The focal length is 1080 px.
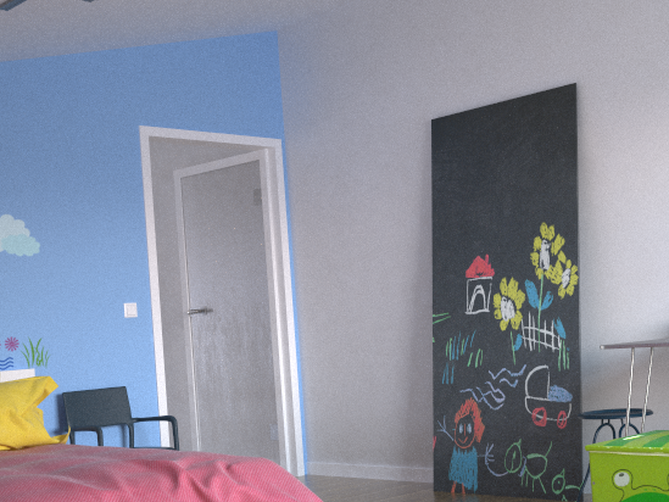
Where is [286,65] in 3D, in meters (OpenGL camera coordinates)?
(-0.30, 1.17, -6.92)

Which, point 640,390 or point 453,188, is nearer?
point 640,390

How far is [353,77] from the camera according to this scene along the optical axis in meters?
6.47

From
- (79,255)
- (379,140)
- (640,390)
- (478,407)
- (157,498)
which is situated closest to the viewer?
(157,498)

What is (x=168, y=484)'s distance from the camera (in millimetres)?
3673

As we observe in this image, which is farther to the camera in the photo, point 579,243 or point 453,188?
point 453,188

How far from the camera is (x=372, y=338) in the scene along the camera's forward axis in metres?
6.35

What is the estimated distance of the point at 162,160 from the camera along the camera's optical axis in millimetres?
7963

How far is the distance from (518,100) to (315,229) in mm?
1729

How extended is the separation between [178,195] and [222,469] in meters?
3.90

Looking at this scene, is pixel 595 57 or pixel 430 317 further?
pixel 430 317

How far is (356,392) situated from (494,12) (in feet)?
7.67

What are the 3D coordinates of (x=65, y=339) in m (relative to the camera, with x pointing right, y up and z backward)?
(-1.42, -0.47, -5.77)

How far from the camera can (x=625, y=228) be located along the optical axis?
5.08m

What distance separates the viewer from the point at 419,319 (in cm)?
607

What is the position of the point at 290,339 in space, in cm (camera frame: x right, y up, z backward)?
(-27, -56, -678)

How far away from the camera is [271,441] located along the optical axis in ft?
22.5

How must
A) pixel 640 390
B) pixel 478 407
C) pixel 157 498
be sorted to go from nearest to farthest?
pixel 157 498
pixel 640 390
pixel 478 407

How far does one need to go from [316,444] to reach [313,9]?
2.64m

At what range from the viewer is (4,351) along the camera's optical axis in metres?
5.53

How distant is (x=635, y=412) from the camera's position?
4.59 m

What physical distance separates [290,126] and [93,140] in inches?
54.2

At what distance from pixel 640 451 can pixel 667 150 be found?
1830 mm
